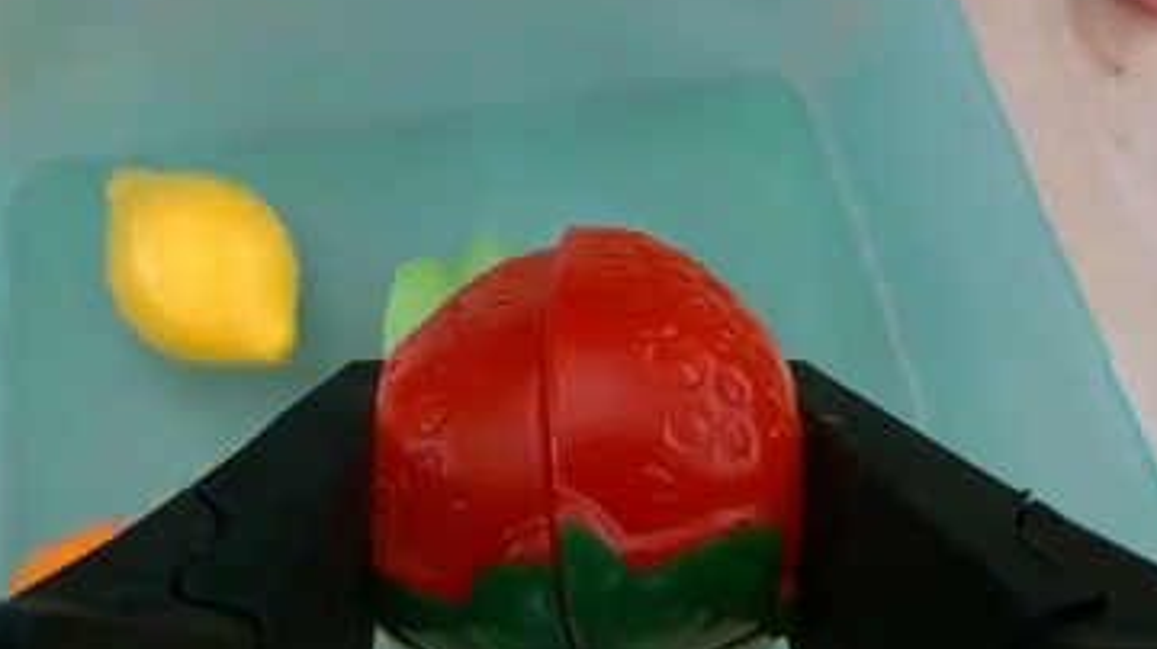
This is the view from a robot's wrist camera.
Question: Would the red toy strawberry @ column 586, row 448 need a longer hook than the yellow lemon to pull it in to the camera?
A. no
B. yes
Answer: A. no

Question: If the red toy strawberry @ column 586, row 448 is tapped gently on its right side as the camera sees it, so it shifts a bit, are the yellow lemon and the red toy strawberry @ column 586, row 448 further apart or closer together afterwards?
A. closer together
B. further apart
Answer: A. closer together

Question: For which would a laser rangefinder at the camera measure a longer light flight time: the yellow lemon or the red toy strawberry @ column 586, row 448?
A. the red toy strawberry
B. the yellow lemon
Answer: B. the yellow lemon

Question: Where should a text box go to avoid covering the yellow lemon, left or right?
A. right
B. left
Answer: A. right

